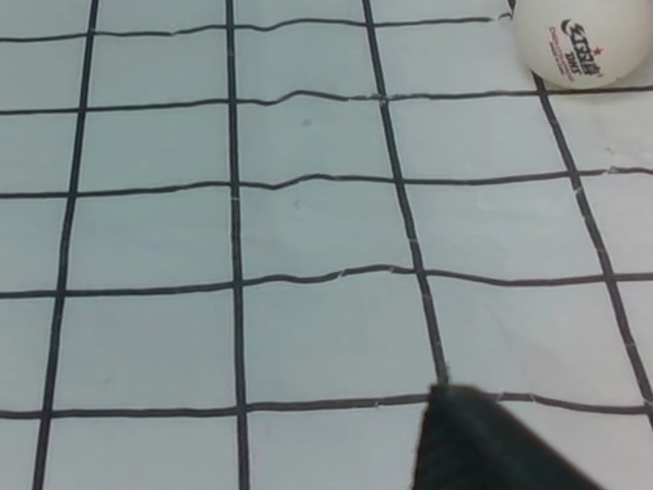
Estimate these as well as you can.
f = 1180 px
Is the point at (494, 178) located more distant from the camera compared to the point at (222, 403)? Return JSON.
=> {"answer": true}
Is the point at (166, 420) located more distant from the camera compared to the point at (272, 131)? Return JSON.
=> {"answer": false}
Is the point at (222, 170) located more distant from the camera compared to the point at (124, 401)? Return JSON.
=> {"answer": true}
Give me the direct distance from the point at (272, 131) to the point at (494, 178). (in cm) Return JSON.
=> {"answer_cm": 6}
Next, the distance between the point at (222, 403) and the point at (222, 170). (in cm) Return JSON.
=> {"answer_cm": 8}
What is the distance between the point at (166, 420) and the point at (90, 331), measured point to point, in cm? Return JSON.
=> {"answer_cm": 3}
Estimate the camera's range to the point at (90, 331). (in cm) Return JSON.
=> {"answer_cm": 28}
